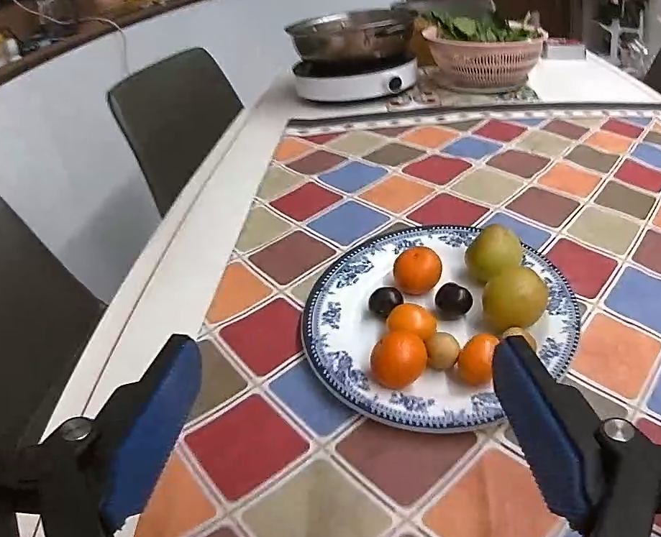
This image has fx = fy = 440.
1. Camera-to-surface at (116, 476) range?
7.0 centimeters
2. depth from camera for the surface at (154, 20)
126.4 centimeters
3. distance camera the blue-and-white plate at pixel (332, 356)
31.9 centimeters
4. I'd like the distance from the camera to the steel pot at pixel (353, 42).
70.1 centimeters
